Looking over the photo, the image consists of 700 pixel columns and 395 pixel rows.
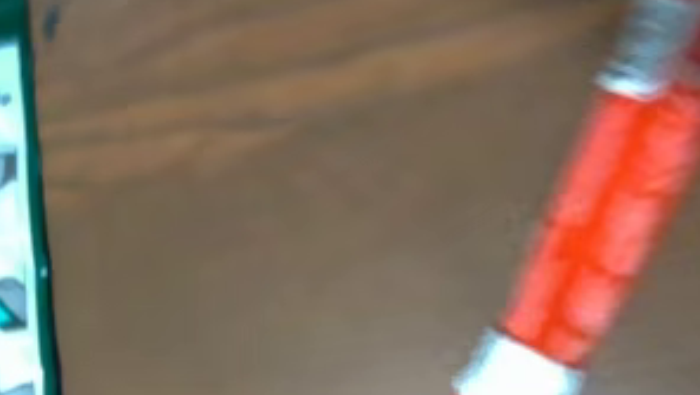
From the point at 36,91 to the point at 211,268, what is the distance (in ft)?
0.414

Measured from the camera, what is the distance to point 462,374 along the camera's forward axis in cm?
26.0

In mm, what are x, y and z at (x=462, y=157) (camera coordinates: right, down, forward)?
(37, -13, 267)

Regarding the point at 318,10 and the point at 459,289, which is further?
the point at 318,10

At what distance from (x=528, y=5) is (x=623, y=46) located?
33mm

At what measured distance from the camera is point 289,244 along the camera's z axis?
288 mm

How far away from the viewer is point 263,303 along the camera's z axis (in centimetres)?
29.0

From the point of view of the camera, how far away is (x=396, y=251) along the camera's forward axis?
0.272m

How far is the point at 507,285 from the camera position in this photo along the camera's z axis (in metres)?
0.257

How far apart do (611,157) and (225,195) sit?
0.461ft

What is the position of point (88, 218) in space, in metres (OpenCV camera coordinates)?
(-0.114, 0.009, 0.326)

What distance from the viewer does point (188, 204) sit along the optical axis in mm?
307

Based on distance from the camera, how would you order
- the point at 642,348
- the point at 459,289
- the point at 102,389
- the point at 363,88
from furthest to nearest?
1. the point at 102,389
2. the point at 363,88
3. the point at 459,289
4. the point at 642,348

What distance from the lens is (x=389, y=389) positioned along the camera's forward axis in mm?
269

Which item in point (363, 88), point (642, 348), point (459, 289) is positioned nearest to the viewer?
point (642, 348)

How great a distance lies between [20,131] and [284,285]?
0.490 feet

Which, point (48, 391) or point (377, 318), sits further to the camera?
point (48, 391)

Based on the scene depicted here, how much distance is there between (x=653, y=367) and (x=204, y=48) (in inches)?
7.91

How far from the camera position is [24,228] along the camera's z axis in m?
0.329

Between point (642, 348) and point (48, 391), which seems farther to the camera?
point (48, 391)

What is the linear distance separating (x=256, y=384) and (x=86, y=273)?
0.095m

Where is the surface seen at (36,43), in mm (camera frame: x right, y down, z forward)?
(-145, -71, 346)

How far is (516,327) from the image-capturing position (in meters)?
0.253
